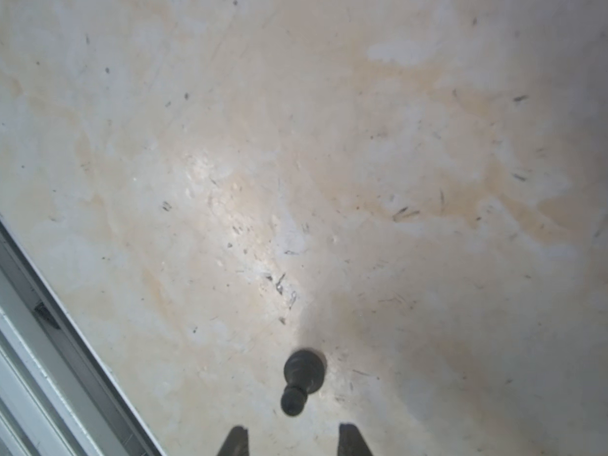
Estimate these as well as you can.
**Robot self-check: advance 44 millimeters in gripper direction; still short of the small black pawn?**
no

**Measure the sideways offset of the small black pawn from the jaws. Report lengths in millimetres. Count right as positive.**
+3

